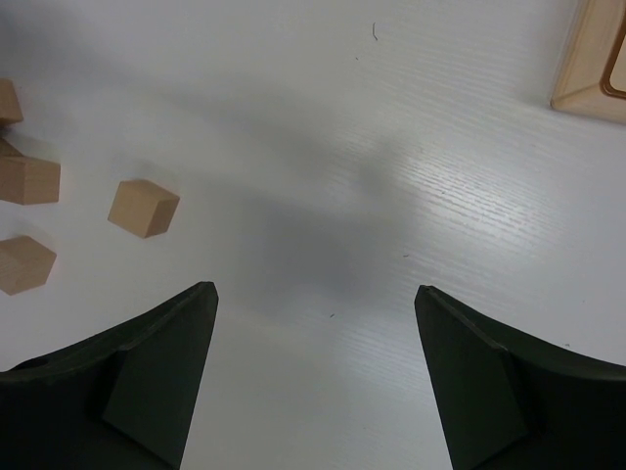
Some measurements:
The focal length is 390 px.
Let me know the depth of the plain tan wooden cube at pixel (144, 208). The depth is 10.0 inches.
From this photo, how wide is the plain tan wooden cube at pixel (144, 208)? That'd be about 1.6 inches.
